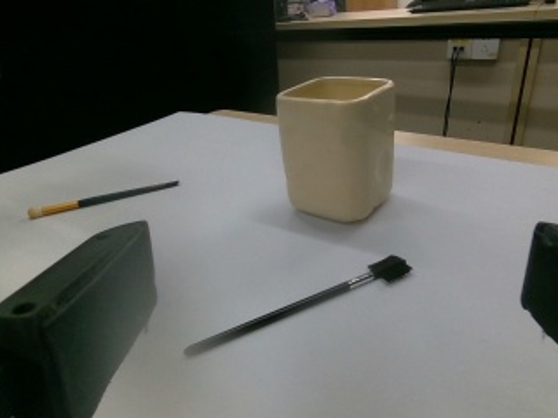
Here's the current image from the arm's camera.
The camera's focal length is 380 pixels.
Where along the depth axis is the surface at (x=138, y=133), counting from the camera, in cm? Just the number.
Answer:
65.9
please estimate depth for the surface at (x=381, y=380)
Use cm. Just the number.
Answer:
19.8
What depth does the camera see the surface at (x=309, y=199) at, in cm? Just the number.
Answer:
33.8
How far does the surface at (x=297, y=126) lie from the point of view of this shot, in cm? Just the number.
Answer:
30.7
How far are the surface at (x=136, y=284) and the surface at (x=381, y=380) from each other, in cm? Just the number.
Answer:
16.3
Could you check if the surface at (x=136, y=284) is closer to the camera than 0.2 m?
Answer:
Yes
